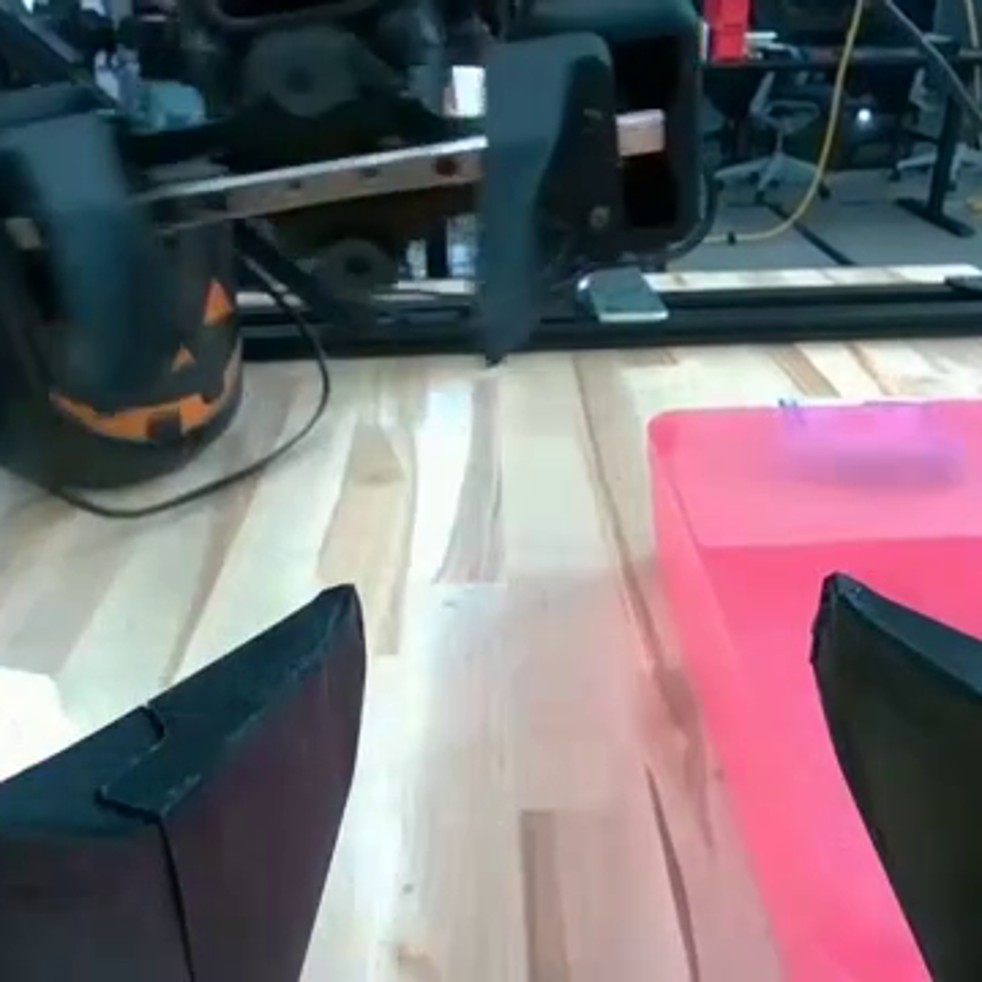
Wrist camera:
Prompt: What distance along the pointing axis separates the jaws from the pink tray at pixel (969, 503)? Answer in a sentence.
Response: The gripper's remaining advance to be level with the pink tray is 28.3 cm.

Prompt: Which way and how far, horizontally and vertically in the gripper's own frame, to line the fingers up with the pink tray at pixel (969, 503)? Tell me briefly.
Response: The gripper should go 19.5 cm right and 9.7 cm down.

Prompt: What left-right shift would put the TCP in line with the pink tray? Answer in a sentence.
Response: The sideways correction needed to align the end effector with the pink tray is 19.5 cm right.

